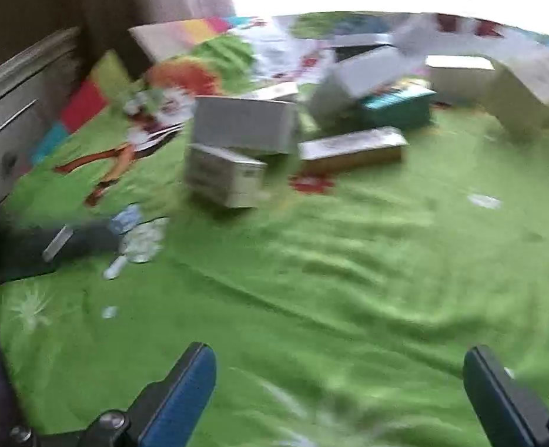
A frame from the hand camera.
Q: Estimate the distance between the camera and the green blanket near 394,281. In cm, please.
A: Depth: 19.1 centimetres.
Q: From the camera's point of view, how much farther is the spot at 343,334 than the spot at 340,440? In cm, please.
A: By about 3.9 centimetres.
Q: When you look at this picture and think about how far things are from the camera, which would you say is nearer, the spot at 354,7 or the spot at 434,332?
A: Closer: the spot at 434,332
Q: Give me the range from the camera to the spot at 343,230. In cm, please.
A: 23.3 centimetres from the camera.
Q: Estimate the camera's range to the spot at 63,131. In cm, please.
A: It's about 41.2 centimetres away.
Q: Depth of the spot at 96,382 from the viewer? In cm, please.
A: Somewhere near 19.1 centimetres.
Q: Checking: how far is the spot at 340,440 from the green blanket near 394,281? In cm, please.
A: Estimated: 9.3 centimetres.
